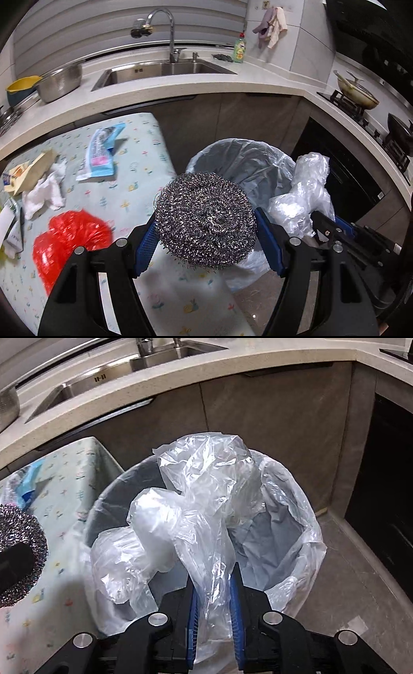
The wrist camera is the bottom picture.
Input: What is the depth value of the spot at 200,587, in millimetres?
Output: 105 mm.
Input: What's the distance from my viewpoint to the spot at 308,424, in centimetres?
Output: 67.7 cm.
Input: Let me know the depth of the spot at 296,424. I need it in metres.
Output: 0.664 m.
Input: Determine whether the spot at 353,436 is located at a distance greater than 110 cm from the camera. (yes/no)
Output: No.
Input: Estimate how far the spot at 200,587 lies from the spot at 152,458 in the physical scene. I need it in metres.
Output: 0.236 m.
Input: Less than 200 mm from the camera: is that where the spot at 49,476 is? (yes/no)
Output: No.
